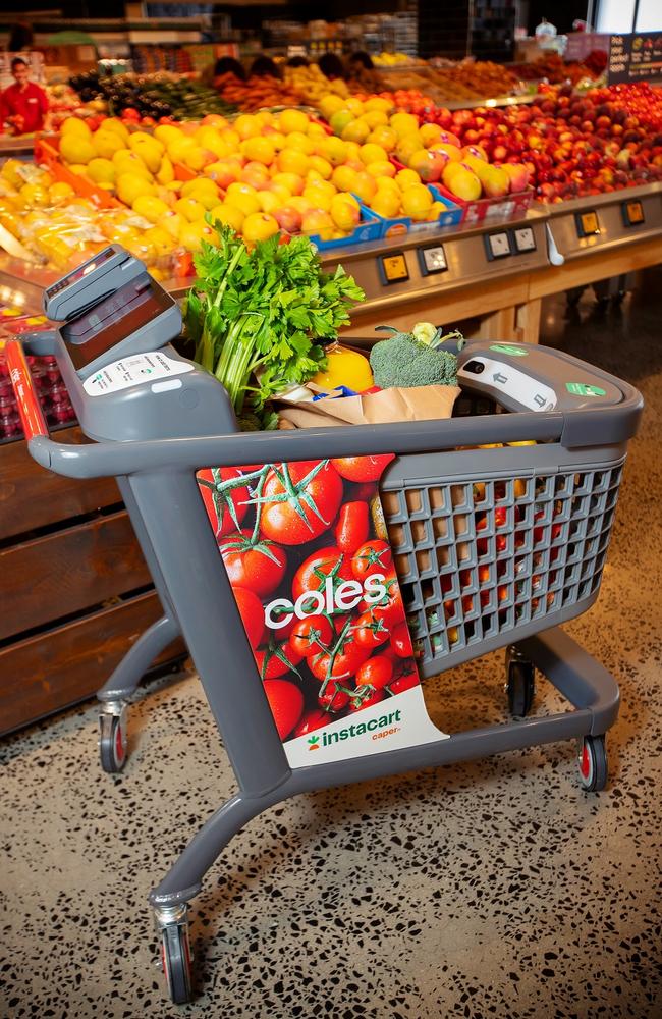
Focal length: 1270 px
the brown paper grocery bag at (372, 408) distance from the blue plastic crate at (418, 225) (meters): 1.77
